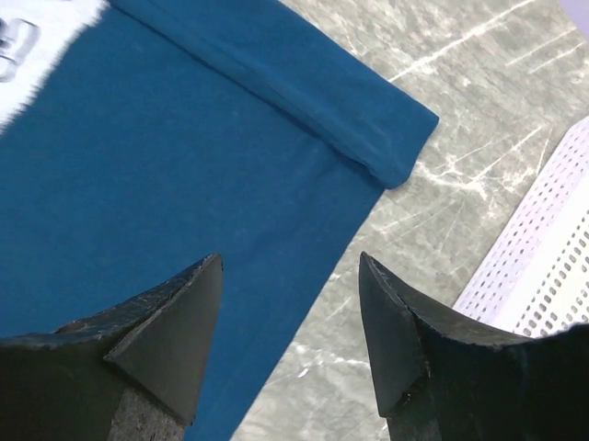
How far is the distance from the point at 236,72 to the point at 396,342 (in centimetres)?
25.4

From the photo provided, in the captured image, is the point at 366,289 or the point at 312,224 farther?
the point at 312,224

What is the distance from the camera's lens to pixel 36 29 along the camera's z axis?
26.2 centimetres

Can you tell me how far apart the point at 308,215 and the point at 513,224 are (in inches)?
7.23

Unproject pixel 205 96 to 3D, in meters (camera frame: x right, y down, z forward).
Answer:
(-0.076, -0.096, 0.284)

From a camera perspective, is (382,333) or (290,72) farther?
(290,72)

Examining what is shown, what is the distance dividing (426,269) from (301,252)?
0.382 feet

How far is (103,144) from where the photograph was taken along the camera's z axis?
0.269 metres

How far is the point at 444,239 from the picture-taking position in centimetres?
32.7

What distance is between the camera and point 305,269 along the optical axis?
0.298m

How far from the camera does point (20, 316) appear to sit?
0.845ft

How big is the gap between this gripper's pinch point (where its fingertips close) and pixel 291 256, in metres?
0.147

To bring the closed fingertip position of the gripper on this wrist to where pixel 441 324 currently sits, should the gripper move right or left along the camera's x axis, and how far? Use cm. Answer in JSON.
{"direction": "right", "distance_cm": 3.6}

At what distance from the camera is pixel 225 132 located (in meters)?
0.287

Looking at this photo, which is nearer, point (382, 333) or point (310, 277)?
point (382, 333)

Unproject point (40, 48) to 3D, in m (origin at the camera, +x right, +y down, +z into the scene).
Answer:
(-0.191, -0.125, 0.262)

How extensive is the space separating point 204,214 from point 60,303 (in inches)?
4.82

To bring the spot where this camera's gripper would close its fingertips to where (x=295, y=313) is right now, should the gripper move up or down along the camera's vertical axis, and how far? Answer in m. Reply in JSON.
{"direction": "down", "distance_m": 0.060}

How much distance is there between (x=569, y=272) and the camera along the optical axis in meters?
0.349

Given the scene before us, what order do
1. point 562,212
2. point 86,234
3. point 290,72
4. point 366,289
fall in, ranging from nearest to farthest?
point 366,289
point 562,212
point 86,234
point 290,72

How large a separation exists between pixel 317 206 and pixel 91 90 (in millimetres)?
194

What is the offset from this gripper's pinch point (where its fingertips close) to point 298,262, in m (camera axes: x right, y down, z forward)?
(0.003, 0.017, 0.148)

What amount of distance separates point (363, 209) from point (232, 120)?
131 millimetres

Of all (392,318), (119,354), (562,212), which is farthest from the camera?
(562,212)

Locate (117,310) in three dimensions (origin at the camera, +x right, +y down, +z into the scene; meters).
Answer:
(-0.045, 0.023, 0.088)

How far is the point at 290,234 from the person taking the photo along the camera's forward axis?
29.5cm

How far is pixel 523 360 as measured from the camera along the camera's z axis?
1.68 inches
